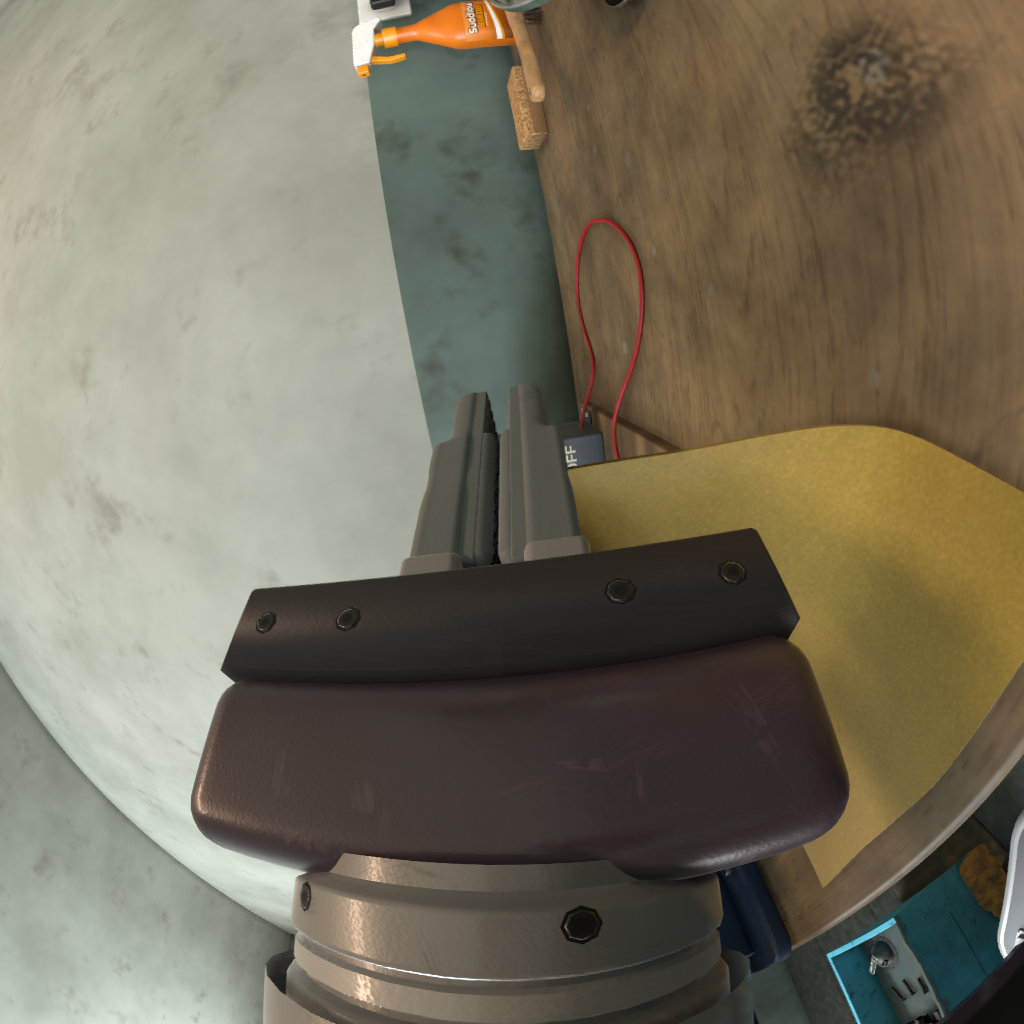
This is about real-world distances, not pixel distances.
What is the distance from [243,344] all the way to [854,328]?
0.699 meters

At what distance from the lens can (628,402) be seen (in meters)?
0.399

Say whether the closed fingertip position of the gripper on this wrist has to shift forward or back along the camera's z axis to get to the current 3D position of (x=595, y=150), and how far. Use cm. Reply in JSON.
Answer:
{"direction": "forward", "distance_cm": 13.7}

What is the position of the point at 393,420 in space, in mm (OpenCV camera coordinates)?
(-171, -132, 606)

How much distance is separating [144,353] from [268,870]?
73.91 inches

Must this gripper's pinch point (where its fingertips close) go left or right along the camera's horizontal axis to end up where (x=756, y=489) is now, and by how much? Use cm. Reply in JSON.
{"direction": "right", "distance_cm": 9.2}

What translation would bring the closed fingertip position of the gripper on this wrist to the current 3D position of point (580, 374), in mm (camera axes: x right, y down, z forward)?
(94, -153, 410)

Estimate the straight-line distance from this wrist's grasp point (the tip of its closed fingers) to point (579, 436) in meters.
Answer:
0.329

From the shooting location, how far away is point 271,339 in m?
0.540

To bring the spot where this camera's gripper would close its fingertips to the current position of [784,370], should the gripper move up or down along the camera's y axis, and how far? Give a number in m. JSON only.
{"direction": "up", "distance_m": 0.034}

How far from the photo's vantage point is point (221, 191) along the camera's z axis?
435mm

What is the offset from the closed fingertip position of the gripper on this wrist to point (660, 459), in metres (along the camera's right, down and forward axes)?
(0.053, 0.013, -0.009)

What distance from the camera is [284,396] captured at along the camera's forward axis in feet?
1.882

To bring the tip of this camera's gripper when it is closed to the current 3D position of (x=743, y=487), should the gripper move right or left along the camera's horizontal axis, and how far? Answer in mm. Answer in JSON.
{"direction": "right", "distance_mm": 87}

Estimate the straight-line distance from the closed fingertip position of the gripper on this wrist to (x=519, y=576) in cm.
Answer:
9.3

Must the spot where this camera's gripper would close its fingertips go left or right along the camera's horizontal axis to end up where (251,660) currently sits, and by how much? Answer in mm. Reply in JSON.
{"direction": "left", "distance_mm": 42}

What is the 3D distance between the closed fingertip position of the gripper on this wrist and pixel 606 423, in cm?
32.1

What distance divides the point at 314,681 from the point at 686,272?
0.913ft

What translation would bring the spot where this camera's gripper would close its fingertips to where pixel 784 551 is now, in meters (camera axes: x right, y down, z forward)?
(0.113, 0.047, 0.003)

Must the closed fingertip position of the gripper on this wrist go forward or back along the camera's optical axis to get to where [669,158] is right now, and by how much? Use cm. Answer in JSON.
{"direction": "forward", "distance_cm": 4.2}
